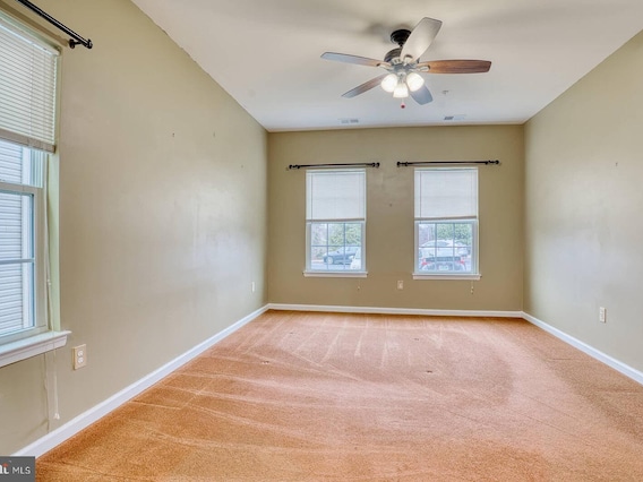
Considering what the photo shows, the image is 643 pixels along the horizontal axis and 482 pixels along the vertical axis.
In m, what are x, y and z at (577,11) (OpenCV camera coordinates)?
(1.84, -1.65, 2.41)

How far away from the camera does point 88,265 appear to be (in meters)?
1.99

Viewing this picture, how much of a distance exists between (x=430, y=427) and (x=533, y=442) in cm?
54

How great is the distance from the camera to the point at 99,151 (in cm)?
206

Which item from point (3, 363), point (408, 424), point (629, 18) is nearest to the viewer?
point (3, 363)

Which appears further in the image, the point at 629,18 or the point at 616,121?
the point at 616,121

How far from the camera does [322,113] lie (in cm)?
442

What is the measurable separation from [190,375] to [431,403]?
1.89 metres

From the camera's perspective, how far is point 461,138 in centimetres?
486

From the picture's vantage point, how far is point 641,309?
2663 millimetres

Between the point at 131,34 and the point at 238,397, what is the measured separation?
2.65 meters

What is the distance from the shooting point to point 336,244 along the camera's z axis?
202 inches

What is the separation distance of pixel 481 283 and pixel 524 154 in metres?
1.92

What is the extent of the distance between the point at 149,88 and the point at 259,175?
239cm

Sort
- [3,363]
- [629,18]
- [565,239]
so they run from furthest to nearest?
[565,239] → [629,18] → [3,363]

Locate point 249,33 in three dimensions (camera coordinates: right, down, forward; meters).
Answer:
(-0.58, -1.66, 2.67)

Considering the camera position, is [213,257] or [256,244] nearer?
[213,257]

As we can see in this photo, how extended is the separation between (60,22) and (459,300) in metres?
5.04

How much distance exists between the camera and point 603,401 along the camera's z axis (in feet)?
7.74

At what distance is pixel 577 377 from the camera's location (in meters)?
2.77

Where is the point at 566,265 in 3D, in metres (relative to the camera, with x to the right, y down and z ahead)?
(2.73, 0.27, 3.74)

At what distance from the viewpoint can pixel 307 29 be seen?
8.59 feet

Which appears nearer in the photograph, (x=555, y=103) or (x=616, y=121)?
(x=616, y=121)
